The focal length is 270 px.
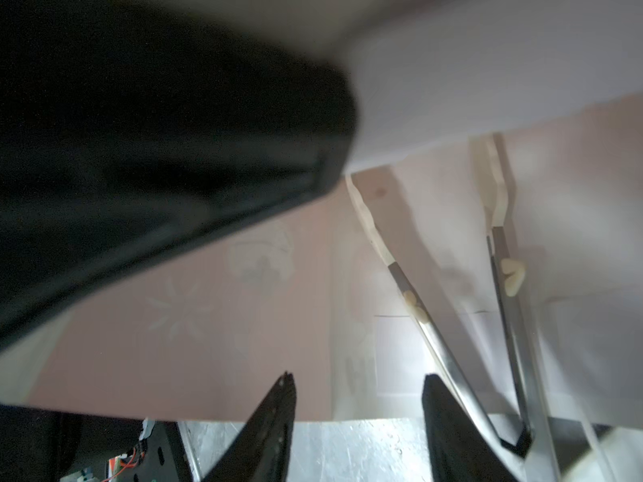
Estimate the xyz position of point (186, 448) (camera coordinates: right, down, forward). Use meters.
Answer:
(-0.130, 0.192, 0.292)

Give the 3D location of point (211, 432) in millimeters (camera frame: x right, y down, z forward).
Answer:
(-103, 171, 279)

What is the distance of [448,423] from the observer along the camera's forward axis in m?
0.068

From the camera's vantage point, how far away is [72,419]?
0.266 meters

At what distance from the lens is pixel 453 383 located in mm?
156

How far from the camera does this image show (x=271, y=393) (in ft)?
0.274

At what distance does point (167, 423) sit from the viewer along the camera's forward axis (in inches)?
11.82

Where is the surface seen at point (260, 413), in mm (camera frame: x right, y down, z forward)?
(-15, 43, 76)

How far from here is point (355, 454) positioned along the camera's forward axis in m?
0.201

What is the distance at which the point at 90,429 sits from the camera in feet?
0.889

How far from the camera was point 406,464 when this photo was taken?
7.12 inches

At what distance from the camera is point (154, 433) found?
30.1cm
